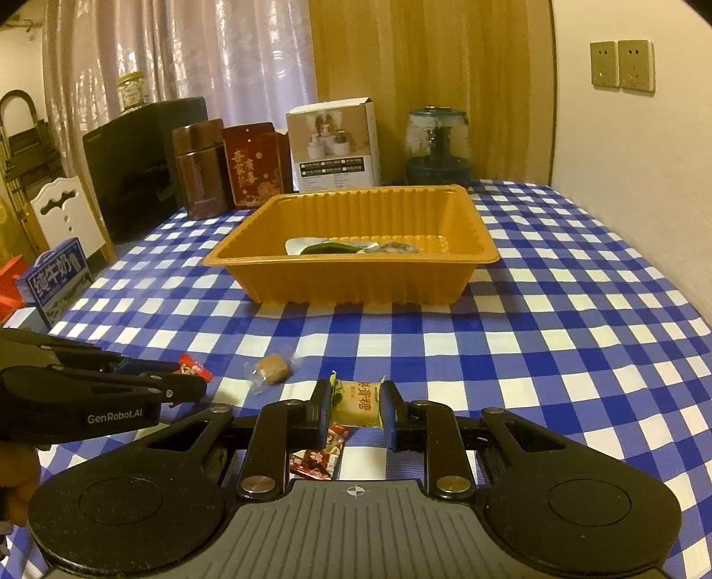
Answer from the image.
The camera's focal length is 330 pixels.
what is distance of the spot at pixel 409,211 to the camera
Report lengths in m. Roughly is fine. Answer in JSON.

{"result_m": 0.43}

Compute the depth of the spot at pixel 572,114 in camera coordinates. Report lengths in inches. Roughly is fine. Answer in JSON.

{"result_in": 19}

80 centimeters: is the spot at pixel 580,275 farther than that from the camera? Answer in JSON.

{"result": false}

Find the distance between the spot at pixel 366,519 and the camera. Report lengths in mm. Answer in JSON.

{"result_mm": 48}

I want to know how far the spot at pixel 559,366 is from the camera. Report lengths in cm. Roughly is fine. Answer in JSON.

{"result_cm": 23}

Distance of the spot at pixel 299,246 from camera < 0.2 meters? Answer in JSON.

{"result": false}

